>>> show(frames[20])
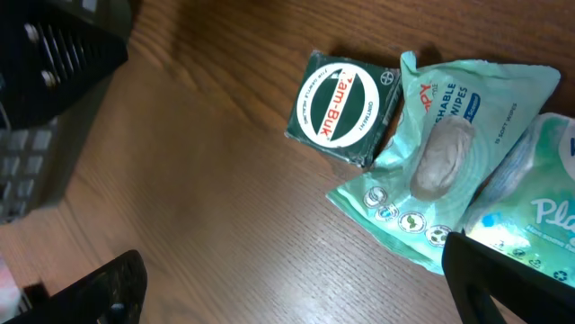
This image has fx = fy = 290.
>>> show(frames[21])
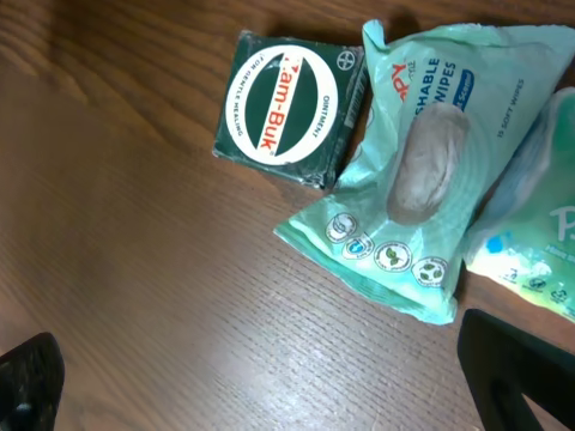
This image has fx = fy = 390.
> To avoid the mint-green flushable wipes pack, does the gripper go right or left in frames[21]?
left
